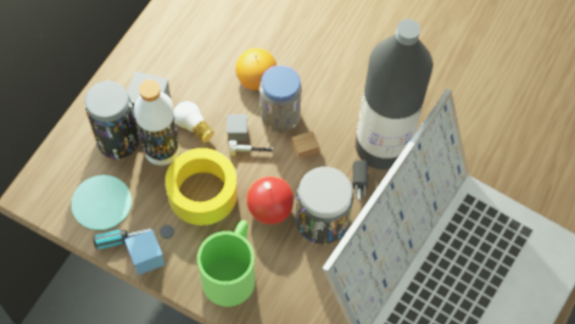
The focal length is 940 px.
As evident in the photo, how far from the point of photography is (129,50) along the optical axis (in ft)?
5.185

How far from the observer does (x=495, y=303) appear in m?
1.370

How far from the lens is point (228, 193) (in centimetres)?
140.6

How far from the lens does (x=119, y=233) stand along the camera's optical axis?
140.1 cm

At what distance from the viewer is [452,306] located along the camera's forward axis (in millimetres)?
1366

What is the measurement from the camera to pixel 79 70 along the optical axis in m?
1.944

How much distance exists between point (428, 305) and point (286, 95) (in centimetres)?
37.2

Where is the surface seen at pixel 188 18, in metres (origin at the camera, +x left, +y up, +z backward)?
(0.170, 0.245, -1.613)

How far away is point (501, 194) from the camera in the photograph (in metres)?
1.453

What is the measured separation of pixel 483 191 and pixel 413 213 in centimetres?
16.4

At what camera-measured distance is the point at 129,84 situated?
60.98 inches

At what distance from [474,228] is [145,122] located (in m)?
0.514

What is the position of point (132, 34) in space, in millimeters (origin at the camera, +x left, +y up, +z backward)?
(263, 216, -1596)
